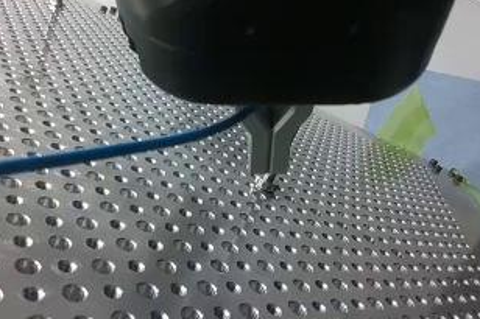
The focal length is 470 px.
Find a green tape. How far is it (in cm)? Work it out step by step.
Position in the image: (405, 129)
Edge pixels: (393, 109), (431, 135)
Size in the image = sqrt((431 - 393)**2 + (135 - 109)**2) = 46 px
Physical size ~ 6.9 cm
Distance from the camera = focal length * physical size / size in the image = 470 * 6.9 / 46 = 70.5 cm
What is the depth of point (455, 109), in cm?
100.1
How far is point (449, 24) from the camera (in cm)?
118.9
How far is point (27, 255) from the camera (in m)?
0.176
